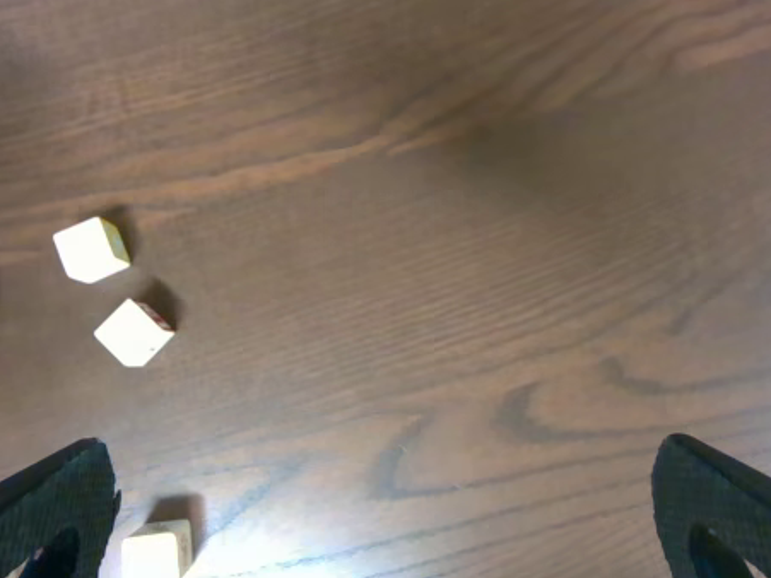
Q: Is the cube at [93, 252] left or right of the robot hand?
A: left
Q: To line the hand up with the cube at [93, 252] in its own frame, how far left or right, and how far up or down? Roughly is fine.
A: 18 centimeters to the left / 6 centimeters down
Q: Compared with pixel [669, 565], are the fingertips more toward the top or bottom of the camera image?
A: top
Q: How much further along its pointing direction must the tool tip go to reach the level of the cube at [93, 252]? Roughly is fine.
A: 25 centimeters
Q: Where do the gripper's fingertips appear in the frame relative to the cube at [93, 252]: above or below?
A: below
